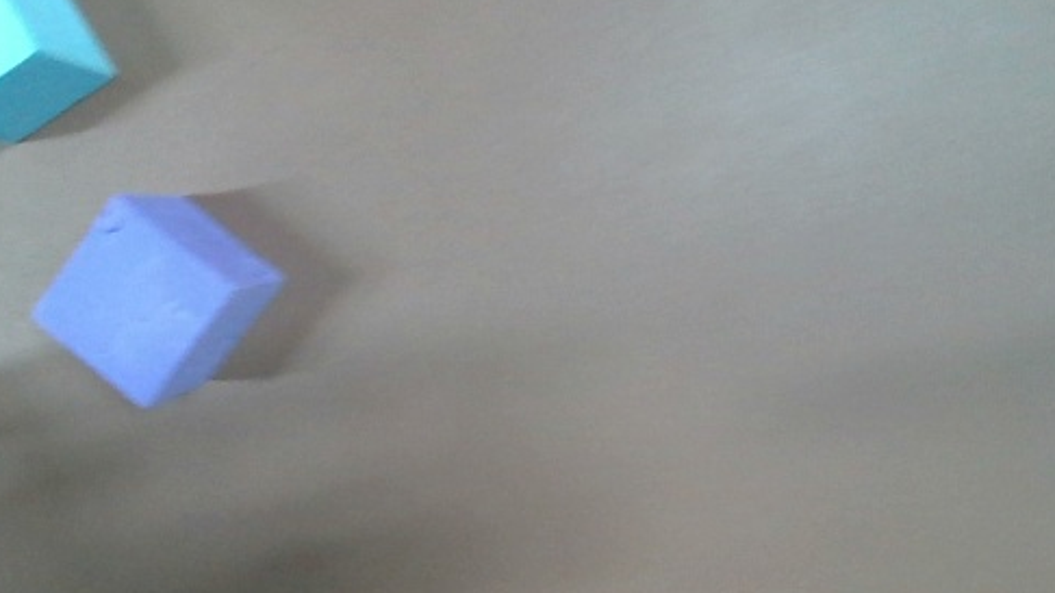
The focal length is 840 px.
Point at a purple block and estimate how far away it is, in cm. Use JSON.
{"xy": [155, 298], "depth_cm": 32.1}
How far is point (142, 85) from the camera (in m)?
0.372
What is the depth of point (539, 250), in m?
0.368
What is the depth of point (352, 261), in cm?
37.5
